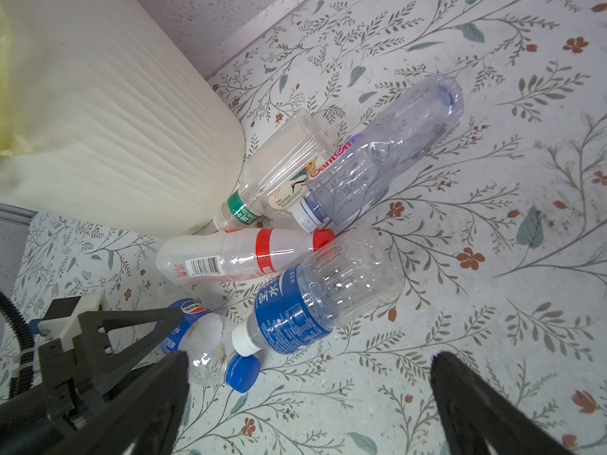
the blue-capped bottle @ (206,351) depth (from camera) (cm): 25.2
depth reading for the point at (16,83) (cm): 17.0
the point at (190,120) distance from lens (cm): 28.7
